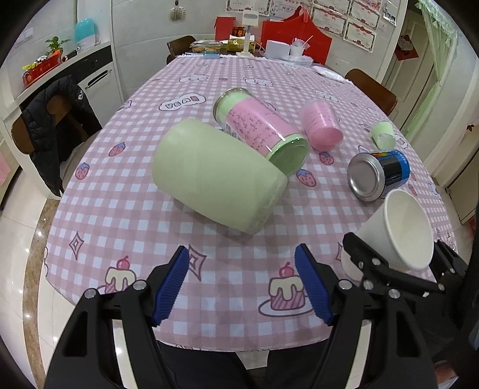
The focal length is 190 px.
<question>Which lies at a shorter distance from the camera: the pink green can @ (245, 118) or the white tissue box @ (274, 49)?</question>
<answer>pink green can</answer>
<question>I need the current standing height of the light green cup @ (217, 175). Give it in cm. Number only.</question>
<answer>8</answer>
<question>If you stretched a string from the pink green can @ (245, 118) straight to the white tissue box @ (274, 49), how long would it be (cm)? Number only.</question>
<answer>80</answer>
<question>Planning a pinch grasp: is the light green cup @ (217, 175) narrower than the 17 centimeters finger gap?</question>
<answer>yes</answer>
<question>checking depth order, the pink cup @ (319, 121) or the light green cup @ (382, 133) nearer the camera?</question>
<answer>pink cup</answer>
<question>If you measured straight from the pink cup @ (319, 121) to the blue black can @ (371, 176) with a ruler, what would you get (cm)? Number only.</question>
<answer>11</answer>
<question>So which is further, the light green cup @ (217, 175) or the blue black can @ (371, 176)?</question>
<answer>blue black can</answer>
